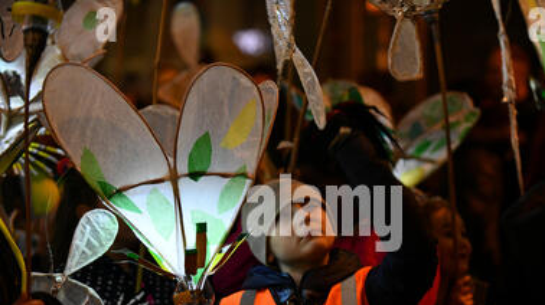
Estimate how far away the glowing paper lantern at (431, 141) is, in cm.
662.9
